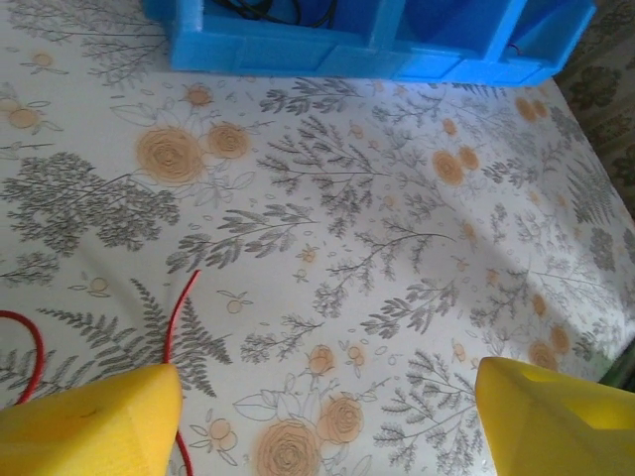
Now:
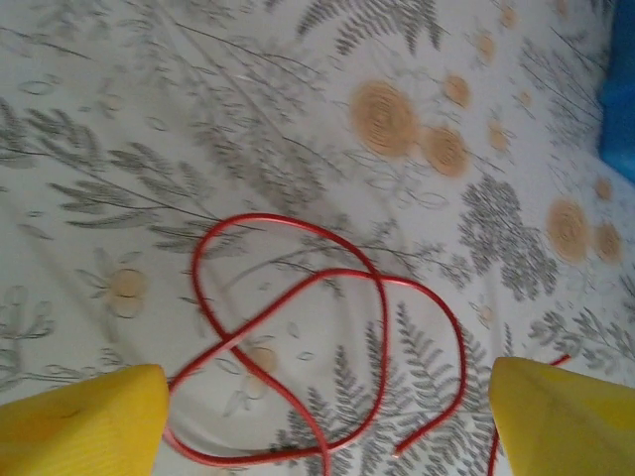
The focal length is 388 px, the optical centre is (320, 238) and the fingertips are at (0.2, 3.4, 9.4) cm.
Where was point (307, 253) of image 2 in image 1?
out of view
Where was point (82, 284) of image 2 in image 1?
out of view
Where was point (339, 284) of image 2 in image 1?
out of view
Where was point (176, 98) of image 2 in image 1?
out of view
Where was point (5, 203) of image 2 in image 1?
out of view
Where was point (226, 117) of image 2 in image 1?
out of view
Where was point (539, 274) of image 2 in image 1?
[152, 213]
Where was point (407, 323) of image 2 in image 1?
out of view
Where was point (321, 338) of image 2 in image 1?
out of view
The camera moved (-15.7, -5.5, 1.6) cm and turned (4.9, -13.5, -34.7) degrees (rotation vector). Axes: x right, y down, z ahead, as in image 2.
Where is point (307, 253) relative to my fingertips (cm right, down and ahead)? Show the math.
Same point in image 1: out of view, so can't triangulate
Depth ≈ 16.8 cm
Right of the camera = (x − centre x) × depth ÷ focal length = (307 − 320) × 16.8 ÷ 388 = -0.6 cm
Down from the camera = (y − centre y) × depth ÷ focal length = (253 − 238) × 16.8 ÷ 388 = 0.6 cm
From the fingertips = (right, down, depth) − fingertips = (-0.6, 0.6, 16.8) − (0.2, 3.4, 9.4) = (-0.8, -2.8, 7.4) cm
Is that point where the fingertips would close? no
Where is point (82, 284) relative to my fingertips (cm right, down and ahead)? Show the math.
Same point in image 1: out of view, so can't triangulate
Depth ≈ 13.2 cm
Right of the camera = (x − centre x) × depth ÷ focal length = (82 − 320) × 13.2 ÷ 388 = -8.1 cm
Down from the camera = (y − centre y) × depth ÷ focal length = (284 − 238) × 13.2 ÷ 388 = 1.6 cm
From the fingertips = (right, down, depth) − fingertips = (-8.1, 1.6, 13.2) − (0.2, 3.4, 9.4) = (-8.3, -1.8, 3.8) cm
Is that point where the fingertips would close? no
